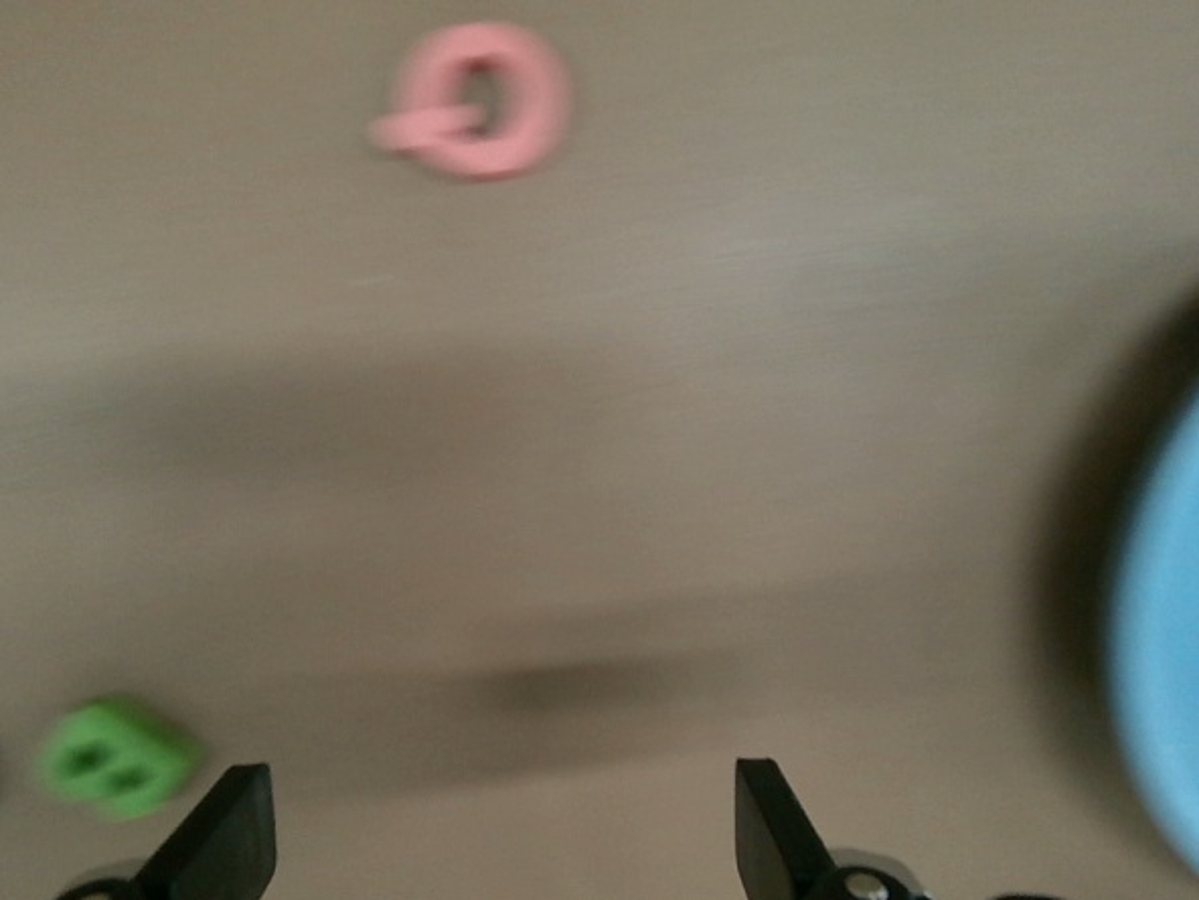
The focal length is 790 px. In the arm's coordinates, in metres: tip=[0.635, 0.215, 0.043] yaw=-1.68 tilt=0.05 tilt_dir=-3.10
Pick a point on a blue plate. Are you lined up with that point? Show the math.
Blue plate: at (1155, 586)
Going straight down, the gripper lands at: (511, 685)
Offset right in the image ~ 0.156 m
Offset up in the image ~ 0.030 m
Image right, in the arm's axes = (cos(yaw), sin(yaw)) = (cos(-1.68), sin(-1.68)) = (-0.109, -0.994)
Image up, in the arm's axes = (-sin(yaw), cos(yaw)) = (0.994, -0.109)
Move = offset right * image right + offset up * image up = 0.156 * (-0.109, -0.994) + 0.030 * (0.994, -0.109) = (0.013, -0.158) m
Goal = tip + move = (0.635, 0.215) + (0.013, -0.158) = (0.648, 0.057) m
Length of the move = sqrt(0.013**2 + (-0.158)**2) = 0.159 m
Lined up (within 0.02 m)? 0.159 >= 0.02, so no
